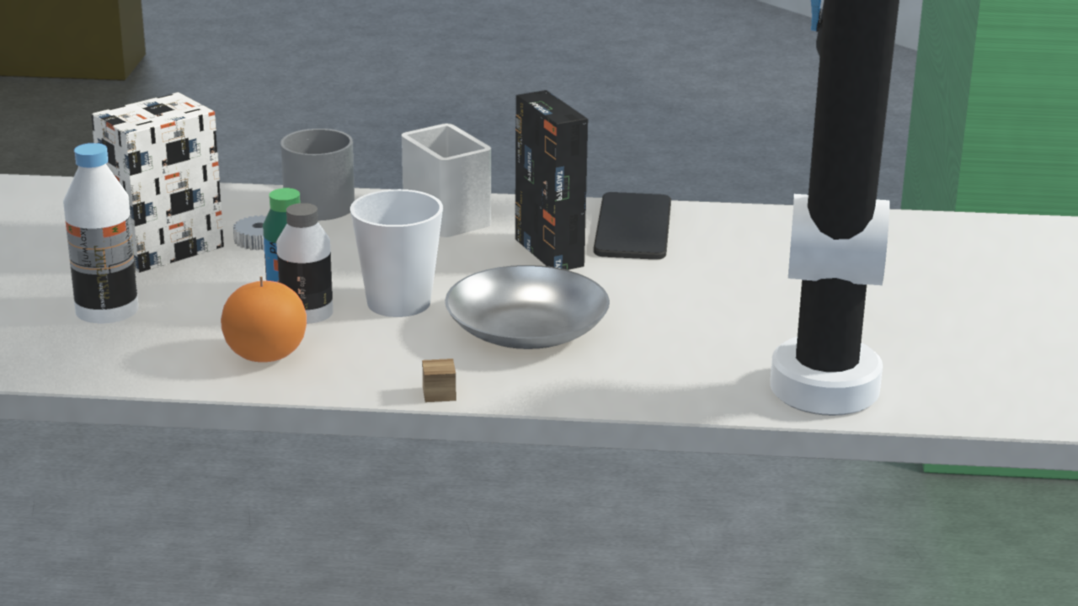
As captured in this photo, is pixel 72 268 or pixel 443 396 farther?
pixel 72 268

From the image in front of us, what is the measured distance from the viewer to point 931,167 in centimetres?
298.8

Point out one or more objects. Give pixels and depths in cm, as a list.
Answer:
- bin [450,175]: 199.8 cm

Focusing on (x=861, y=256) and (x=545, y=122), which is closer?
(x=861, y=256)

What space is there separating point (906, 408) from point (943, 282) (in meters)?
0.277

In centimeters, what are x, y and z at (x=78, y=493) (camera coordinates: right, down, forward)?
(-69.7, 28.9, 284.7)

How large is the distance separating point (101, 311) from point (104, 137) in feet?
0.637

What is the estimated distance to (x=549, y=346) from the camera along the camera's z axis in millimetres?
1775

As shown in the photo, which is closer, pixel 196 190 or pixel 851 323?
pixel 851 323

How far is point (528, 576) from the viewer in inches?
104.97

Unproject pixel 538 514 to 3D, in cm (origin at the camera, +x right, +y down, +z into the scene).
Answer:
(-0.1, 31.6, 280.9)

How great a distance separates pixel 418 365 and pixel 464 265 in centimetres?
22.3

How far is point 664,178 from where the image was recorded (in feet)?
13.040

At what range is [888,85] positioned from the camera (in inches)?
60.34

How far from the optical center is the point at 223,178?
3.953 m

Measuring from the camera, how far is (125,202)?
1.808 meters

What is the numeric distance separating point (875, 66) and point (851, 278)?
0.220m

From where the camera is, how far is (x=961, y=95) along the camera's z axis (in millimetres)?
2714
